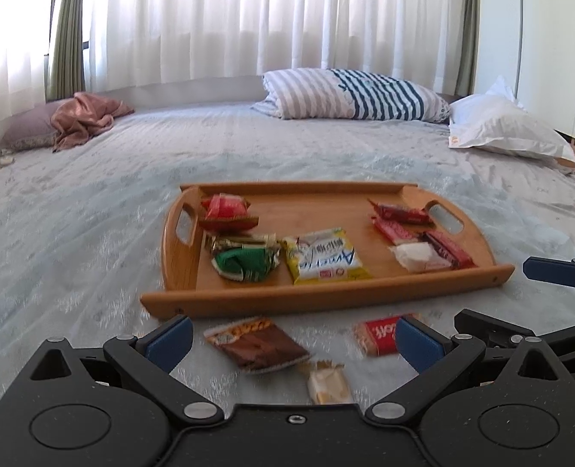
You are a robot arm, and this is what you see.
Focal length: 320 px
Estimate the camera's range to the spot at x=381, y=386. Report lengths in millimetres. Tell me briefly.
201 mm.
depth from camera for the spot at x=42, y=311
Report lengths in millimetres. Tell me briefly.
Roughly 233 mm from the viewpoint.
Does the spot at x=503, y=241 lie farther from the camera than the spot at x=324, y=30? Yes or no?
No.
